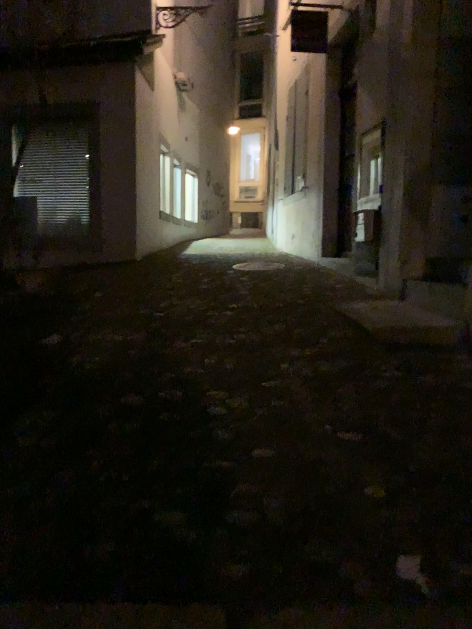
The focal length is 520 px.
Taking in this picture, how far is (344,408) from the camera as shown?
8.41ft

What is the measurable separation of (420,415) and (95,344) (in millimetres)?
1956

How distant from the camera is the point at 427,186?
14.7 feet

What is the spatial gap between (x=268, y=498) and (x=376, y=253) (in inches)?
140

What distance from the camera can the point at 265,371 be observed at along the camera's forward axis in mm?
2957

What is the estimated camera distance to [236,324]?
3.81 m

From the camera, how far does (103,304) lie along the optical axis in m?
4.36

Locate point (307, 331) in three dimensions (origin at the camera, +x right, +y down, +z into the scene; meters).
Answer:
(0.51, 0.17, 3.65)

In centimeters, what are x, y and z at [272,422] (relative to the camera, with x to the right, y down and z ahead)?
(17, 53, 239)

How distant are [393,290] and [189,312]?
1868 mm

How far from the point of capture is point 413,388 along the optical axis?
2.75 metres

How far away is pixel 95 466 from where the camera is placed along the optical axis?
2.00 metres

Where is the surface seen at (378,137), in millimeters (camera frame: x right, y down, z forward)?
(1327, -1572, 4809)

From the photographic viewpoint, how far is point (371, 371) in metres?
2.99

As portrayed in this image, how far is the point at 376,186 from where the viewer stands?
16.2 ft

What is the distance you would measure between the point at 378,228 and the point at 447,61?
58.6 inches
